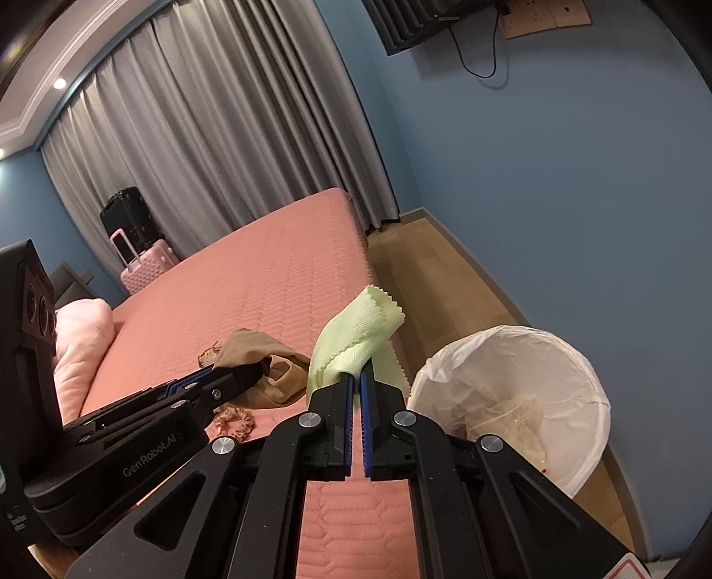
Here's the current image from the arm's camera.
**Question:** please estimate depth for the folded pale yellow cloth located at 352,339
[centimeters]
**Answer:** About 11.9 cm.

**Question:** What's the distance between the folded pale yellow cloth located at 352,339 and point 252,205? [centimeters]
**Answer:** About 175.3 cm.

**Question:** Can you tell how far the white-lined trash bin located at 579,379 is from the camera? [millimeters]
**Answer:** About 244 mm.

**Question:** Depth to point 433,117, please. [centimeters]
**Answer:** About 90.5 cm.

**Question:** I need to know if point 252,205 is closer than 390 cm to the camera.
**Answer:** Yes.

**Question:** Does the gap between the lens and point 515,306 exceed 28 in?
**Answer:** Yes.

